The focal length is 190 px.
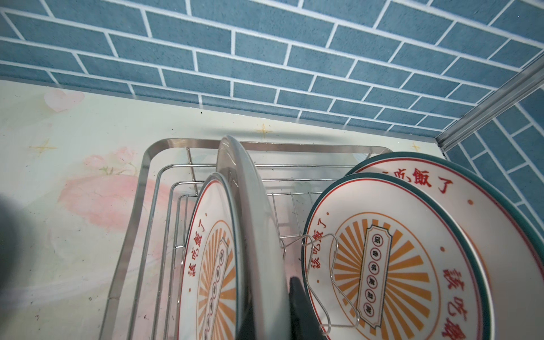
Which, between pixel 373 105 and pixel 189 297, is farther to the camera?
pixel 373 105

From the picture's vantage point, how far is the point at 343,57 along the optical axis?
1.130 feet

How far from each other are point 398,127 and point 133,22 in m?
0.584

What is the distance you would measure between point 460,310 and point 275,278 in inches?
5.64

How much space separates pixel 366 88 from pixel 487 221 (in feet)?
1.120

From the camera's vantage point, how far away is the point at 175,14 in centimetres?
27.9

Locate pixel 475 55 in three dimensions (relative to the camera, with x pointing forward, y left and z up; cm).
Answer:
(35.4, -36.8, 21.5)

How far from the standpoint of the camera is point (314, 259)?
0.251 meters

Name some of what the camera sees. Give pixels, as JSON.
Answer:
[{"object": "larger grey plate", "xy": [250, 206]}]

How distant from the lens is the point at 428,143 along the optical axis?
49.1cm

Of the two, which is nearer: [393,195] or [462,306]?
[462,306]

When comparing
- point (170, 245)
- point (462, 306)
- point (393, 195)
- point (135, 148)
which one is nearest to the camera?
point (462, 306)

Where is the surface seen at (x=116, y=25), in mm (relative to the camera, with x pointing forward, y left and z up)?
(286, 240, 213)

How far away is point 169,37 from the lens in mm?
302

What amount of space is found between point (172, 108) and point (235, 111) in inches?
4.59

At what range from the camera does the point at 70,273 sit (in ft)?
0.709

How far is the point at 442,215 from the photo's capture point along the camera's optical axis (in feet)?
0.455

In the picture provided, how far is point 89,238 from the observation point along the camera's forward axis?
23.6 centimetres
